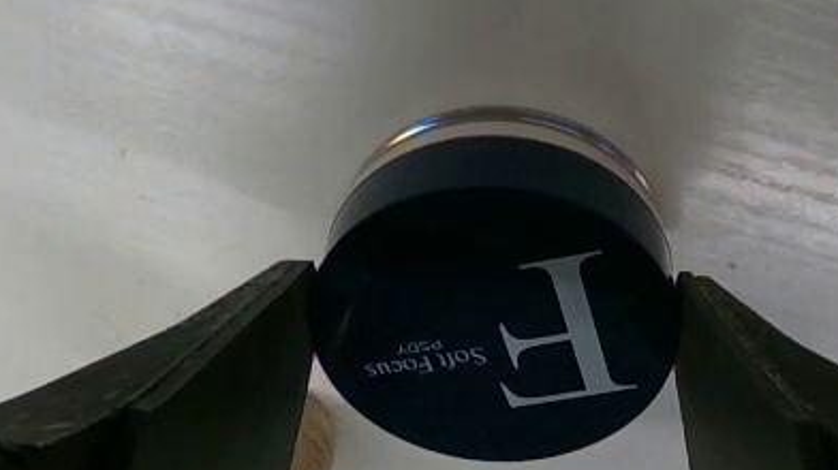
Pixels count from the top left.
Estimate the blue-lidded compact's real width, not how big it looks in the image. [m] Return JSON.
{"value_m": 0.06}

